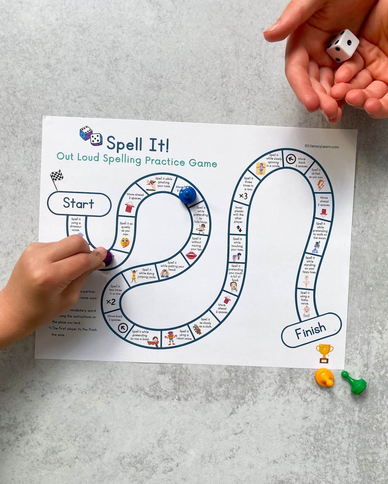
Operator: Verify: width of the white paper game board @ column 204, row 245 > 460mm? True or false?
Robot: false
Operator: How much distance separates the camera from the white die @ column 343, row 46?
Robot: Estimated at 358mm.
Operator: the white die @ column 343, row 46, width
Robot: Roughly 19mm.
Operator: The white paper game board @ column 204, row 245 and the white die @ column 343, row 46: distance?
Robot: It's about 187mm.
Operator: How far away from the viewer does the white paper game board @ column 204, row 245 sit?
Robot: Looks like 393mm.
